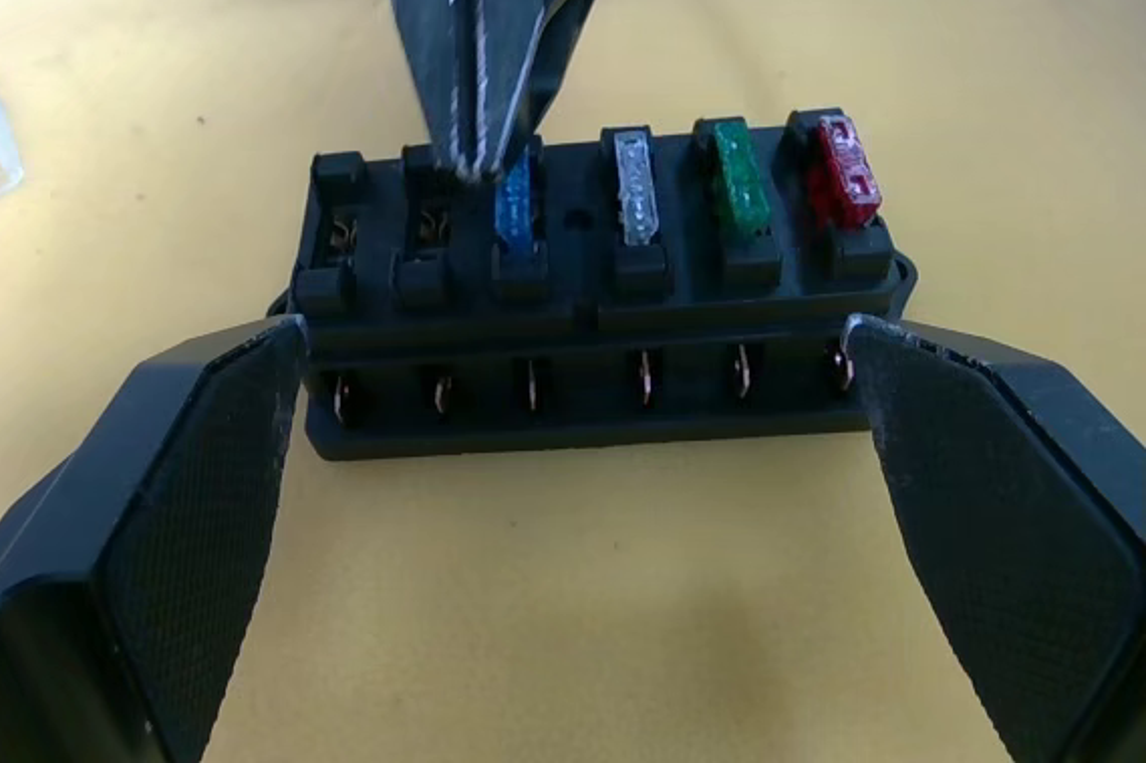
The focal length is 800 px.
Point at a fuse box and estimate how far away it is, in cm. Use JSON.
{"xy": [647, 288], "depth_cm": 11.3}
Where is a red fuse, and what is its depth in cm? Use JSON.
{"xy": [844, 190], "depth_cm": 11.4}
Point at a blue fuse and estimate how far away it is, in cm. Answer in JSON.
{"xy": [512, 208], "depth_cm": 11.6}
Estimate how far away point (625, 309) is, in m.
0.11
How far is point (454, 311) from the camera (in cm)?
11.5
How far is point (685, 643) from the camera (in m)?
0.11
